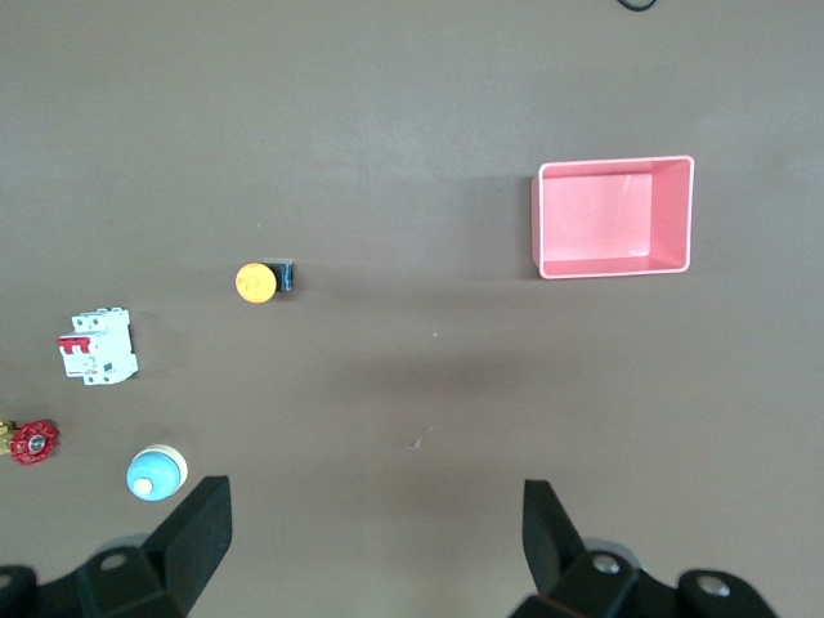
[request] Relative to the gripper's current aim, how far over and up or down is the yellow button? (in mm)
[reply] left by 140; up by 50
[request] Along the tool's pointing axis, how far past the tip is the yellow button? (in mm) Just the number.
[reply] 325
